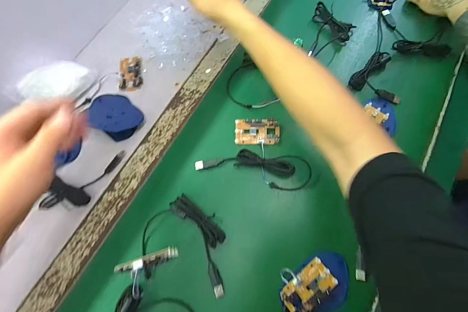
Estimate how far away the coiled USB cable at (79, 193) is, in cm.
39.6
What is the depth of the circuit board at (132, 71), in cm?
46.6
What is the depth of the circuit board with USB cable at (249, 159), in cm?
40.3
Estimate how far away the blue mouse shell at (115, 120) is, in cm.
42.9
